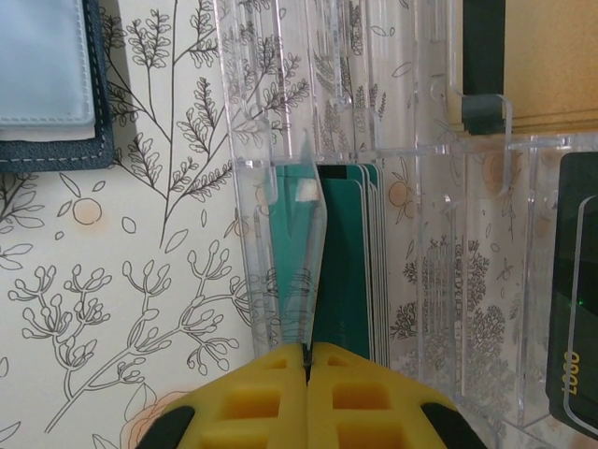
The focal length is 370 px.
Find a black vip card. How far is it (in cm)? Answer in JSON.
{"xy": [576, 247], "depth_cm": 11.2}
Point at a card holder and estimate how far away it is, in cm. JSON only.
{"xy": [21, 156], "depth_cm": 10.4}
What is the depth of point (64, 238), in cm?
12.2
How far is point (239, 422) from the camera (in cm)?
5.8
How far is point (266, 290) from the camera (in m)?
0.154
